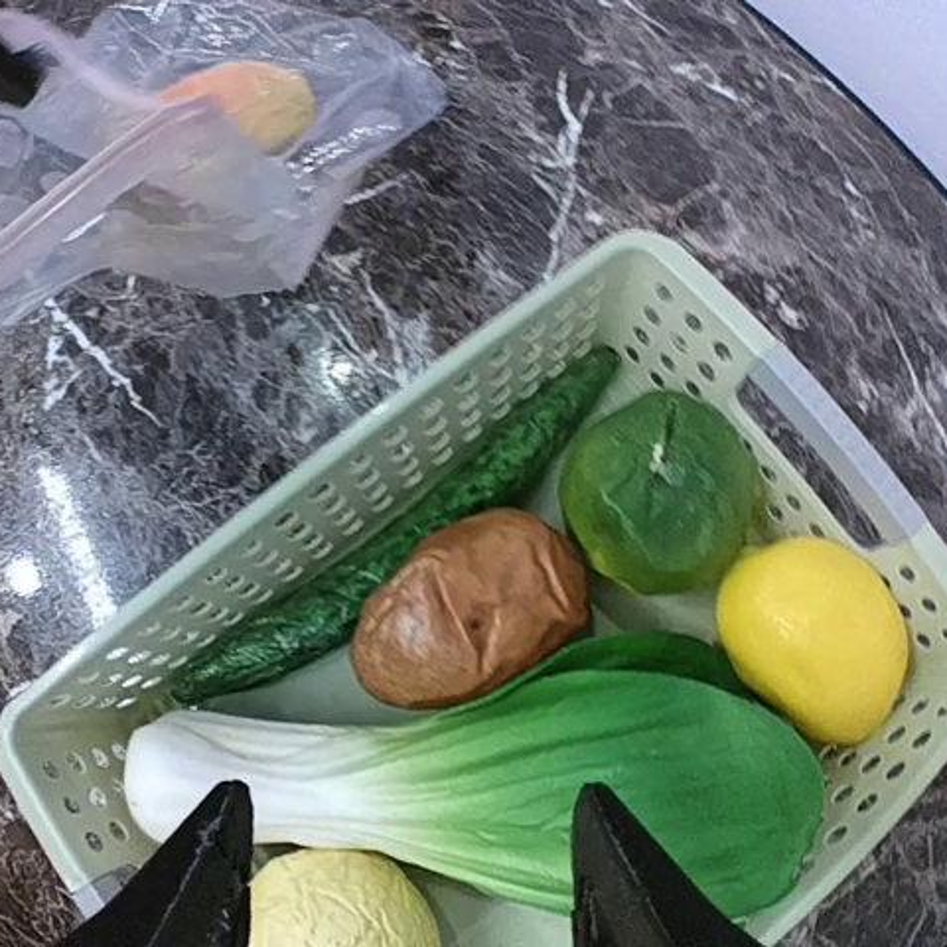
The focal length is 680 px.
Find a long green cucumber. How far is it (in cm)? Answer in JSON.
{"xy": [306, 622], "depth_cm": 24.8}
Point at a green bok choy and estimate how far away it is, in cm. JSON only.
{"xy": [464, 790], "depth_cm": 18.9}
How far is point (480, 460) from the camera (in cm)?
25.6
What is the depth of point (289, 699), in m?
0.264
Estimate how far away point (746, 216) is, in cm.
30.7
